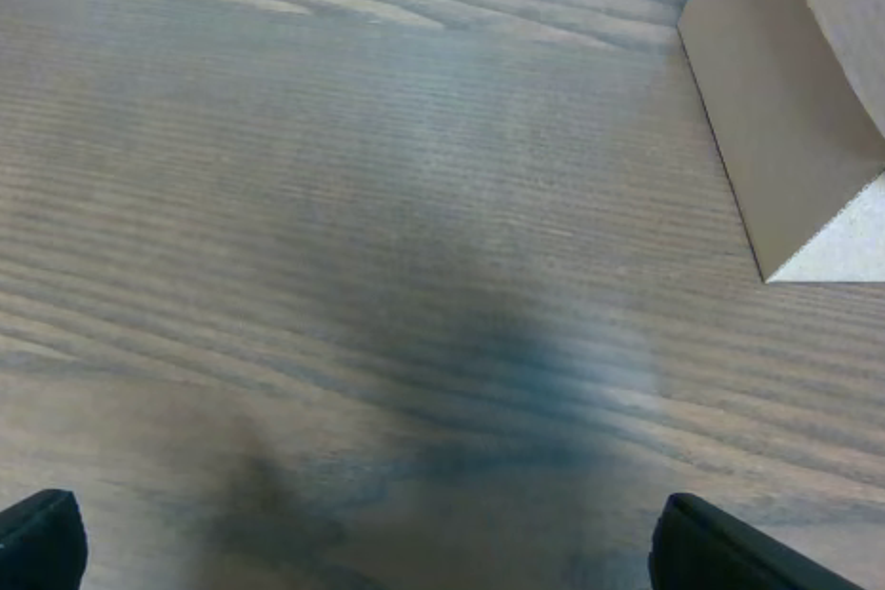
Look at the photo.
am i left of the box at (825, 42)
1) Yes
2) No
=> 1
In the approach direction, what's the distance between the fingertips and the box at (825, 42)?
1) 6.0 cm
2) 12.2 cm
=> 2
